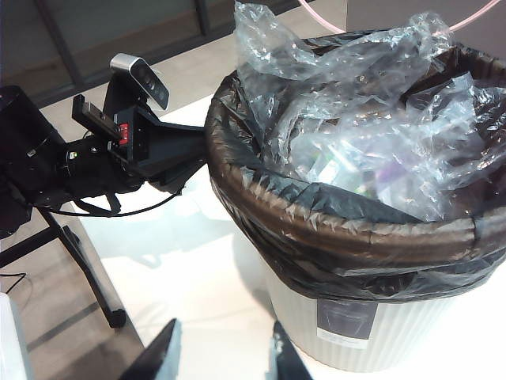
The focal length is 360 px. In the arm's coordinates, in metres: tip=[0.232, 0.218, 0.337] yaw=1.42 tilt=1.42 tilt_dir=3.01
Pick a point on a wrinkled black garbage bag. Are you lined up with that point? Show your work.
Wrinkled black garbage bag: pixel (336, 245)
Spot straight below the gripper: below the image
Gap right in the image ≈ 0.041 m
Gap up in the image ≈ 0.076 m
Image right, in the arm's axes = (cos(yaw), sin(yaw)) = (cos(1.42), sin(1.42)) = (0.150, 0.989)
Image up, in the arm's axes = (-sin(yaw), cos(yaw)) = (-0.989, 0.150)
Move = gap right × image right + gap up × image up = 0.041 × (0.150, 0.989) + 0.076 × (-0.989, 0.150) = (-0.069, 0.052) m
Goal = tip + move = (0.232, 0.218) + (-0.069, 0.052) = (0.163, 0.270) m
Length of the move = √((-0.069)² + 0.052²) = 0.086 m
Lined up (within 0.02 m)? 0.086 ≥ 0.02, so no
